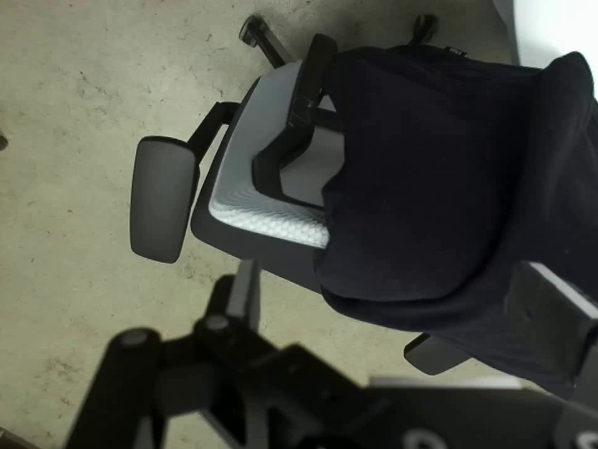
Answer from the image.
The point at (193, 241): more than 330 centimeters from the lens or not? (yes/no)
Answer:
No
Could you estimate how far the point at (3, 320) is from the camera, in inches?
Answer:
About 74 inches
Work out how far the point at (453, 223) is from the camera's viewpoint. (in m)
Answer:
About 0.23 meters
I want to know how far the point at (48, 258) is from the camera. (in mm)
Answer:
About 1684 millimeters
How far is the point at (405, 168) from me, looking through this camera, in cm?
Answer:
About 25 centimeters
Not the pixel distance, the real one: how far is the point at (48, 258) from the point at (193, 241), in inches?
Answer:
About 22 inches
